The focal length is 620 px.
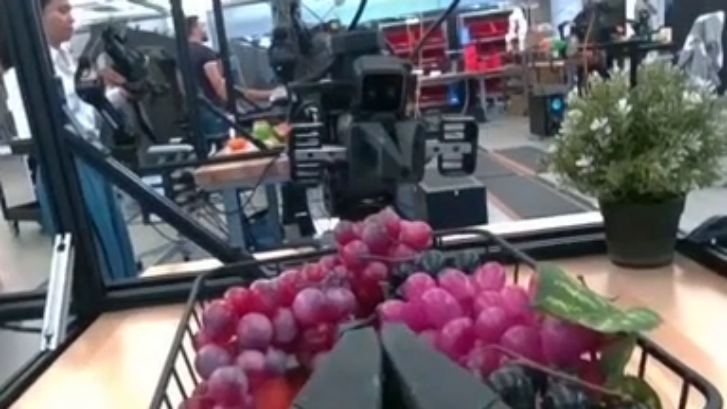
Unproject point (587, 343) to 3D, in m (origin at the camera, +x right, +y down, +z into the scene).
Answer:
(0.092, 0.058, 0.253)

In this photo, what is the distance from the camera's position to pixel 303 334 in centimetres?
32.7

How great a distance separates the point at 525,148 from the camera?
520.3cm

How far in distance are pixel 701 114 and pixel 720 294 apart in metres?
0.184

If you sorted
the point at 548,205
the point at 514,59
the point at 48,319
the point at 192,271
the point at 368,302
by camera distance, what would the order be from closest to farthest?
the point at 368,302, the point at 48,319, the point at 192,271, the point at 548,205, the point at 514,59

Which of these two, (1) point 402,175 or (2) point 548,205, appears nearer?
(1) point 402,175

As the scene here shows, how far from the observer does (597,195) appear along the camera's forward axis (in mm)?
705

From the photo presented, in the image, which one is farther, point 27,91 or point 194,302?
point 27,91

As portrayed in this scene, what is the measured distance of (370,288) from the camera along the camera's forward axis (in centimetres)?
35.9

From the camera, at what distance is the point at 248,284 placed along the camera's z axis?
0.778 metres

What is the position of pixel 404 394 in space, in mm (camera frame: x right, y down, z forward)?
(6, 26, 84)

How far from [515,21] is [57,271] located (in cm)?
502.2

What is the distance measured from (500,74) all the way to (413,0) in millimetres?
1061

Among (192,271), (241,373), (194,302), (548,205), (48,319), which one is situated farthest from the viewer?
(548,205)

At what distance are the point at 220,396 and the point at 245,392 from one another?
1.3cm

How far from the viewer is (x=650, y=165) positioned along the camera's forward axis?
0.660 m

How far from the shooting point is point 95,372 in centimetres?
58.2

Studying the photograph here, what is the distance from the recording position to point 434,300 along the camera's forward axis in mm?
303

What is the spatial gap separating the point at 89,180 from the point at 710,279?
0.726 metres

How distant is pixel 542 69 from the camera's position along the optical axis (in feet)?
17.410

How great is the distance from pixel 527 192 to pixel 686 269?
3636 millimetres

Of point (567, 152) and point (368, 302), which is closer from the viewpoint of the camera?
point (368, 302)

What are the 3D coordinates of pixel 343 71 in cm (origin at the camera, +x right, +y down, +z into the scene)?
(-2.2, -13.6, 64.0)
